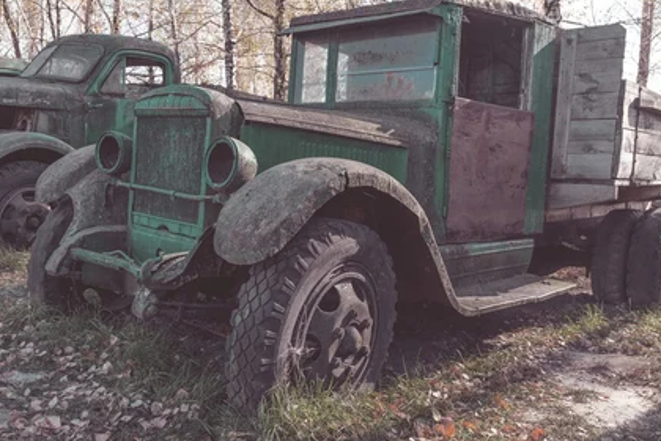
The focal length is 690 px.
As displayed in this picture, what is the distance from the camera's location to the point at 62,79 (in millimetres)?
7338

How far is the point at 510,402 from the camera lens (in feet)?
12.5

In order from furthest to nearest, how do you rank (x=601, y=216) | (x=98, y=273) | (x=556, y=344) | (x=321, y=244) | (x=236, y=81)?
(x=236, y=81) > (x=601, y=216) > (x=556, y=344) > (x=98, y=273) > (x=321, y=244)

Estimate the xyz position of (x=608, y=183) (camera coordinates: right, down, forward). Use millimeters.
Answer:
(1952, -263, 4968)

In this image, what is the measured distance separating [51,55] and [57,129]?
1.07 meters

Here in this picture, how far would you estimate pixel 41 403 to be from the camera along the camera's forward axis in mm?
3441

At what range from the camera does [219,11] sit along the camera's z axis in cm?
1510

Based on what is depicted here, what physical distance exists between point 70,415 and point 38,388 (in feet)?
1.43

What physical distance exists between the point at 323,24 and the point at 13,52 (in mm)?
20163

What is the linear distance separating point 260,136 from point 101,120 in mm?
4328

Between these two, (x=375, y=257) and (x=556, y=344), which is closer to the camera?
(x=375, y=257)

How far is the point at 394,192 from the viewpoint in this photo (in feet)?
11.5

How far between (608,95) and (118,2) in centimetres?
1411

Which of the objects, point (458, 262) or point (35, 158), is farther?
point (35, 158)

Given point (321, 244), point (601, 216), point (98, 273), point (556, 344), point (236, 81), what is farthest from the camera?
point (236, 81)

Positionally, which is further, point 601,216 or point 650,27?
point 650,27

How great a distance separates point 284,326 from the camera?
3072mm

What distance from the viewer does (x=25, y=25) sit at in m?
21.4

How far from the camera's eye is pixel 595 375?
14.4ft

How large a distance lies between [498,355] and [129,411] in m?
2.41

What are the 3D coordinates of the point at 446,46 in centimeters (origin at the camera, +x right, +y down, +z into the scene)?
(70, -106, 421)

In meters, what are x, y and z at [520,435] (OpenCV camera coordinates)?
(0.90, 1.03, 3.38)

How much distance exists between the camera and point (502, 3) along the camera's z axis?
4528 millimetres
